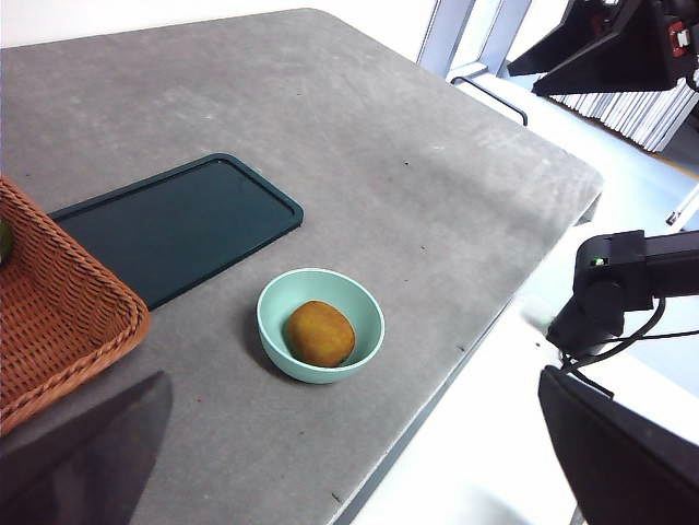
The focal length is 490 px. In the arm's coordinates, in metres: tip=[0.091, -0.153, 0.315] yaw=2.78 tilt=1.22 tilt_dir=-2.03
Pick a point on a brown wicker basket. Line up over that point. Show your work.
Brown wicker basket: at (56, 305)
Going straight down, the gripper lands: below the image
Gap right in the image ≈ -0.211 m
Gap up in the image ≈ 0.237 m
Image right, in the arm's axes = (cos(yaw), sin(yaw)) = (cos(2.78), sin(2.78)) = (-0.935, 0.354)
Image up, in the arm's axes = (-sin(yaw), cos(yaw)) = (-0.354, -0.935)
Move = gap right × image right + gap up × image up = -0.211 × (-0.935, 0.354) + 0.237 × (-0.354, -0.935) = (0.113, -0.296) m
Goal = tip + move = (0.091, -0.153) + (0.113, -0.296) = (0.204, -0.449) m
Distance to move = √(0.113² + (-0.296)²) = 0.317 m
Lined up already (within 0.02 m)? 0.317 ≥ 0.02, so no
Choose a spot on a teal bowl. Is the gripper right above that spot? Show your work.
Teal bowl: at (275, 328)
Going straight down, the gripper lands: below the image
Gap right in the image ≈ -0.018 m
Gap up in the image ≈ 0.250 m
Image right, in the arm's axes = (cos(yaw), sin(yaw)) = (cos(2.78), sin(2.78)) = (-0.935, 0.354)
Image up, in the arm's axes = (-sin(yaw), cos(yaw)) = (-0.354, -0.935)
Move = gap right × image right + gap up × image up = -0.018 × (-0.935, 0.354) + 0.250 × (-0.354, -0.935) = (-0.072, -0.240) m
Goal = tip + move = (0.091, -0.153) + (-0.072, -0.240) = (0.019, -0.393) m
Distance to move = √((-0.072)² + (-0.240)²) = 0.251 m
Lined up (within 0.02 m)? 0.251 ≥ 0.02, so no
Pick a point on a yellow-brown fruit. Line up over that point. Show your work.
Yellow-brown fruit: at (319, 333)
Going straight down, the gripper lands: below the image
Gap right in the image ≈ 0.023 m
Gap up in the image ≈ 0.229 m
Image right, in the arm's axes = (cos(yaw), sin(yaw)) = (cos(2.78), sin(2.78)) = (-0.935, 0.354)
Image up, in the arm's axes = (-sin(yaw), cos(yaw)) = (-0.354, -0.935)
Move = gap right × image right + gap up × image up = 0.023 × (-0.935, 0.354) + 0.229 × (-0.354, -0.935) = (-0.103, -0.206) m
Goal = tip + move = (0.091, -0.153) + (-0.103, -0.206) = (-0.012, -0.359) m
Distance to move = √((-0.103)² + (-0.206)²) = 0.230 m
Lined up already (within 0.02 m)? 0.230 ≥ 0.02, so no
